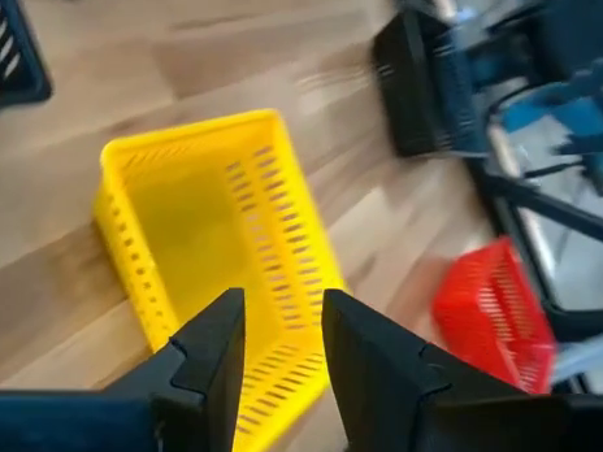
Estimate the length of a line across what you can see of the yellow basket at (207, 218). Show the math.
True size ≈ 15.5 cm
Edge pixels: (174, 128), (287, 429)
Apparent size = sqrt((287 - 174)^2 + (429 - 128)^2) = 322 px
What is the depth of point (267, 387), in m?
0.239
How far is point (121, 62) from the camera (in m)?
0.248
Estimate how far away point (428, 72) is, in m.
0.484
